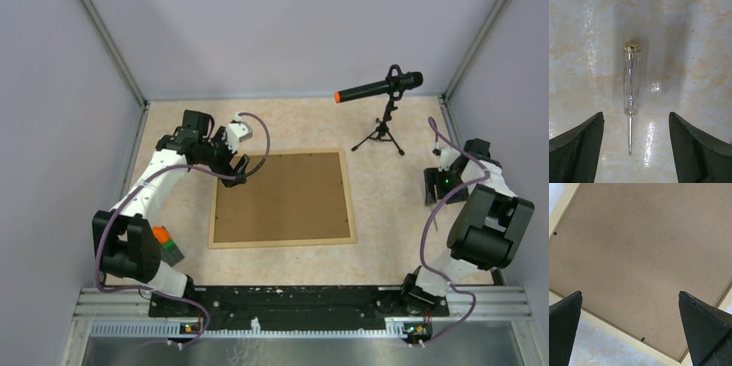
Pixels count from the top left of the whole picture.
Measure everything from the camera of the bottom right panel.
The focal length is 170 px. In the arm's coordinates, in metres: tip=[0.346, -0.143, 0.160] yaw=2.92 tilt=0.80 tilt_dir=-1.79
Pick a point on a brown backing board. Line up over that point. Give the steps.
Brown backing board: pixel (657, 247)
Where the gripper would land: (630, 280)
Gap right in the picture ≈ 0.044 m
Gap up in the picture ≈ 0.055 m
Picture right, in the arm's axes = (cos(yaw), sin(yaw)) = (cos(2.92), sin(2.92)) = (-0.976, 0.220)
Picture up, in the arm's axes = (-sin(yaw), cos(yaw)) = (-0.220, -0.976)
Move = gap right × picture right + gap up × picture up = 0.044 × (-0.976, 0.220) + 0.055 × (-0.220, -0.976) = (-0.055, -0.044) m
Goal = tip + move = (0.346, -0.143) + (-0.055, -0.044) = (0.291, -0.187) m
Distance to move = √((-0.055)² + (-0.044)²) = 0.070 m
Lined up already (within 0.02 m)? 0.070 ≥ 0.02, so no
